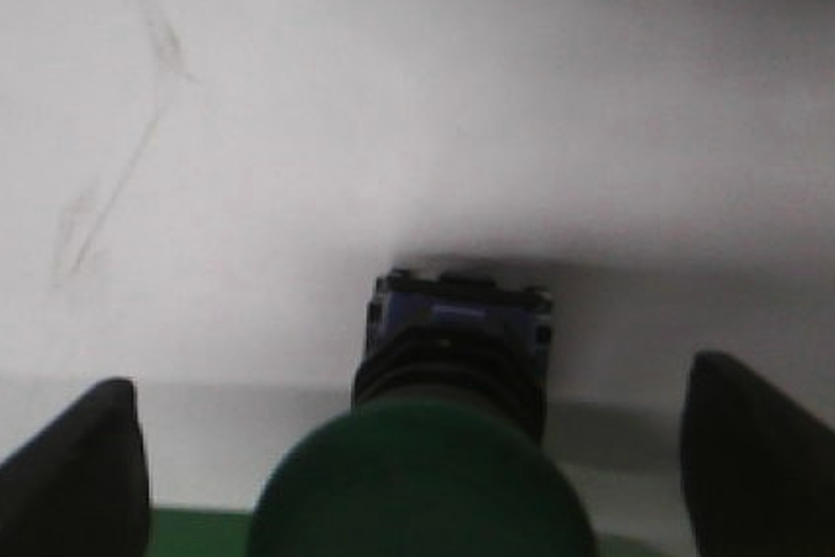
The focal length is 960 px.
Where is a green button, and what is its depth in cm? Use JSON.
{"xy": [420, 540], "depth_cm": 10.4}
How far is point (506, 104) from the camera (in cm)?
17.5
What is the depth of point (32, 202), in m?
0.187
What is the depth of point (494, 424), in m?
0.105
